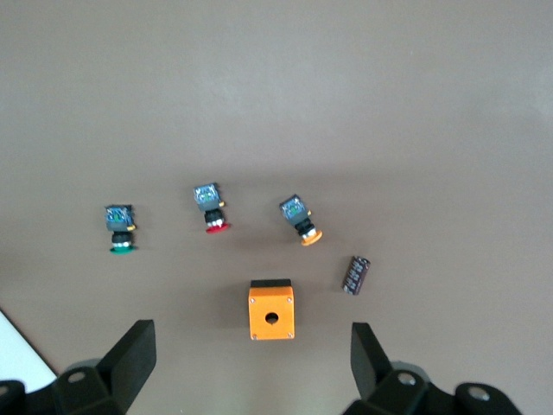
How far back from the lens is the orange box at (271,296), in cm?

Close to 53.7 centimeters.

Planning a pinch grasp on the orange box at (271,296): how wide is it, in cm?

Maybe 7.1 centimeters.

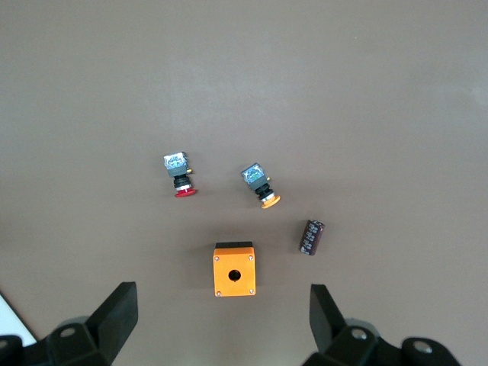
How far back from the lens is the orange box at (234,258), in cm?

Close to 51.3 centimeters.

